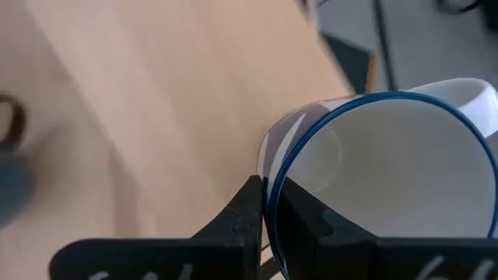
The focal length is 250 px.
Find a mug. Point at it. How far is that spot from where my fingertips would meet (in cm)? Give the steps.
Where the fingertips would meet: pixel (271, 184), depth ≈ 10.9 cm
Mug: pixel (16, 190), depth ≈ 22.2 cm
Forward = object depth - fingertip depth = 22.2 - 10.9 = 11.3 cm
Right of the fingertips ≈ -21.5 cm
Down from the fingertips ≈ 2.5 cm
Distance = √(forward² + right² + down²) = √(11.3² + (-21.5)² + 2.5²) = 24.4 cm
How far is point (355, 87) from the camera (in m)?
1.291
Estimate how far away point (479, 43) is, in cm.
167.6
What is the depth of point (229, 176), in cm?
19.9
